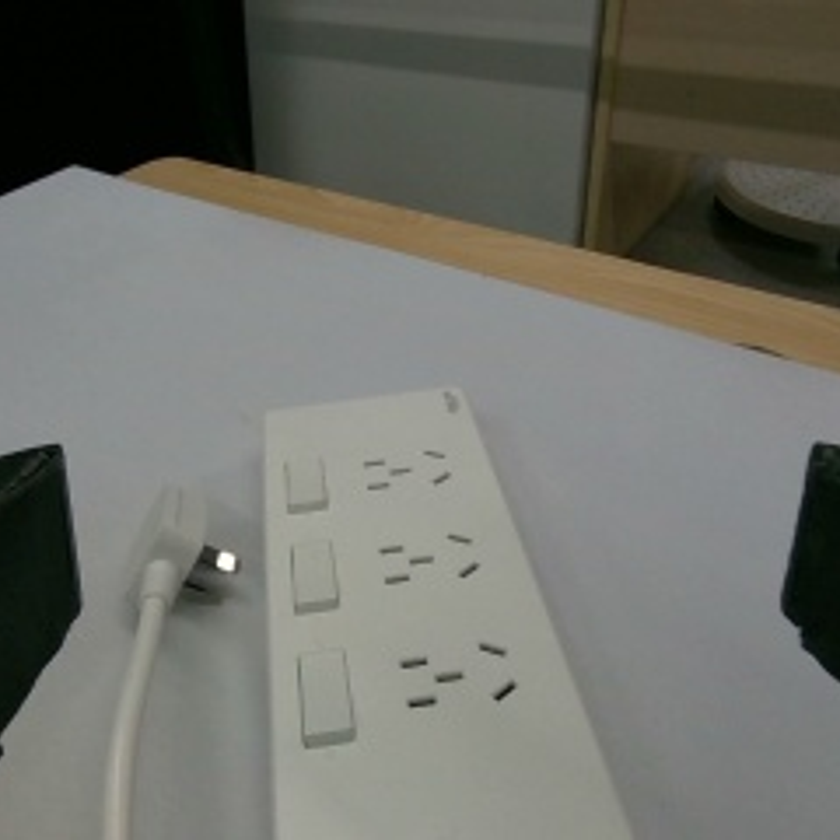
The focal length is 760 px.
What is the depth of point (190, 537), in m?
0.250
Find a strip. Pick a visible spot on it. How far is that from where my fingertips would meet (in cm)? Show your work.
Where the fingertips would meet: at (422, 463), depth ≈ 11.2 cm
Strip: at (393, 526), depth ≈ 25.9 cm
Forward = object depth - fingertip depth = 25.9 - 11.2 = 14.7 cm
Right of the fingertips ≈ 0.2 cm
Down from the fingertips ≈ 3.0 cm
Total distance = √(forward² + right² + down²) = √(14.7² + 0.2² + 3.0²) = 15.0 cm
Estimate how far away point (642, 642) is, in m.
0.245
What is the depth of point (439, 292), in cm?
43.5
